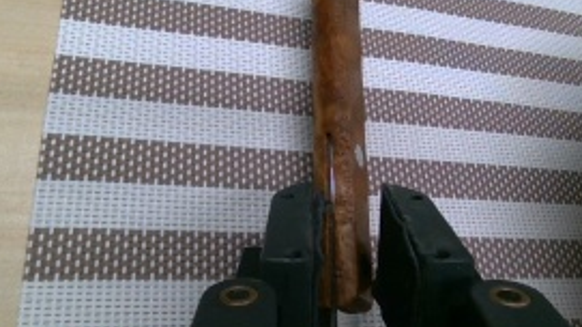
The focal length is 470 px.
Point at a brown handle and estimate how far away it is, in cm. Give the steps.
Location: (338, 134)
Endpoints: (314, 134), (364, 132)
Apparent size = √((364 - 314)² + (134 - 132)²) = 50 px
Physical size ≈ 1.1 cm
Depth = focal length · physical size / apparent size = 470 · 1.1 / 50 = 10.3 cm
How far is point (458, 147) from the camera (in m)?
0.137
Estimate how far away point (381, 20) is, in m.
0.148
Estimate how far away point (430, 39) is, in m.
0.150
